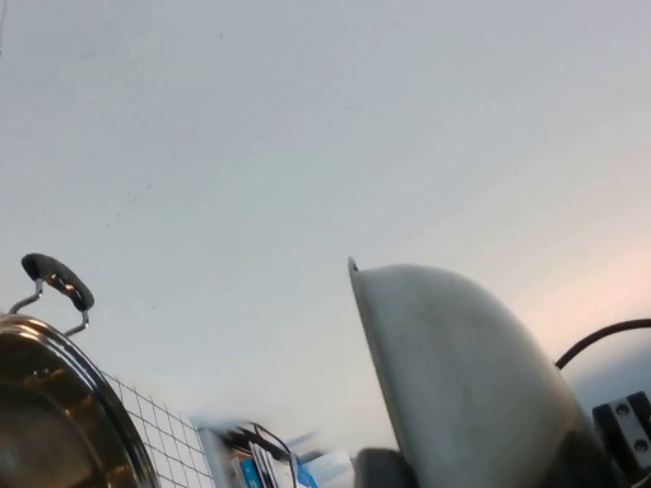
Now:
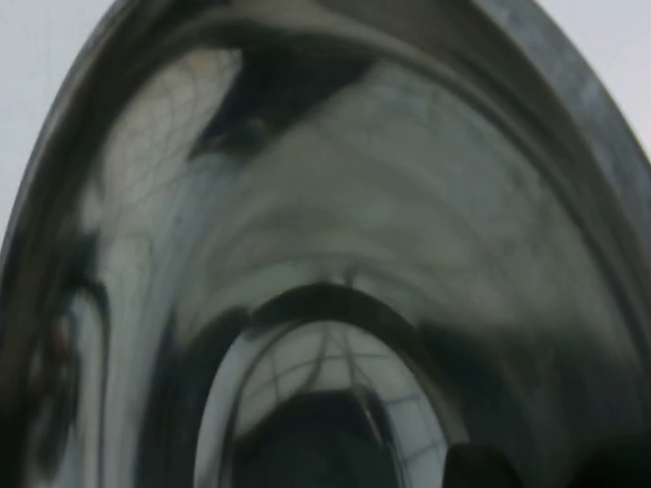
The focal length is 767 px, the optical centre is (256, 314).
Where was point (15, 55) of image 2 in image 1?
out of view
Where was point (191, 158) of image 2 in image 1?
out of view
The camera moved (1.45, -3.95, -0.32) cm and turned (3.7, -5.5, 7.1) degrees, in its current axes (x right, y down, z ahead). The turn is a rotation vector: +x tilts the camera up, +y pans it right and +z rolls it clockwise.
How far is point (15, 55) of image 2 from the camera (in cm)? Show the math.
Match in image 1: out of view, so can't triangulate
Estimated depth: about 46.7 cm
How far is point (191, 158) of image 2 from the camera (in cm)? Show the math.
Match in image 1: out of view, so can't triangulate
Estimated depth: about 18.8 cm
